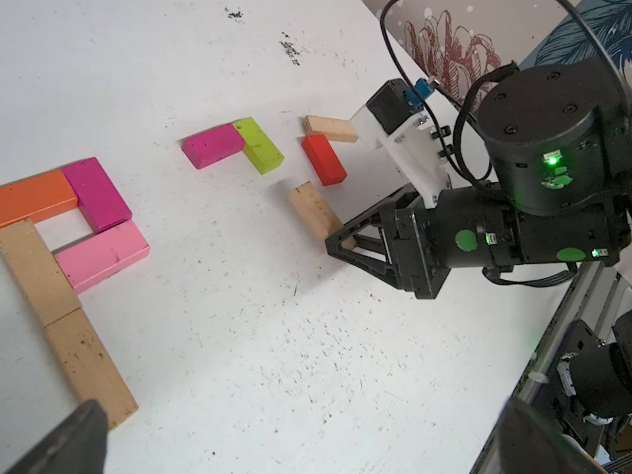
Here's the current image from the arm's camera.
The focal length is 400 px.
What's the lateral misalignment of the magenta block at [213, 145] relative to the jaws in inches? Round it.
3 left

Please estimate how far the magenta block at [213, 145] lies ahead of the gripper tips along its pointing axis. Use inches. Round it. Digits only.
12

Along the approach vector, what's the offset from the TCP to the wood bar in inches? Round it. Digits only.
11

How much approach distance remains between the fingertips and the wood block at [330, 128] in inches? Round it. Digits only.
17

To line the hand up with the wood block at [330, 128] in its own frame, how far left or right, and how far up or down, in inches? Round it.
2 right, then 3 down

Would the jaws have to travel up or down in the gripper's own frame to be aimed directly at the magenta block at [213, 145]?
down

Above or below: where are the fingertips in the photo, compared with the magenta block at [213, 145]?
below

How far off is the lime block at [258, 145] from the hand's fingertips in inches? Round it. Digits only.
14

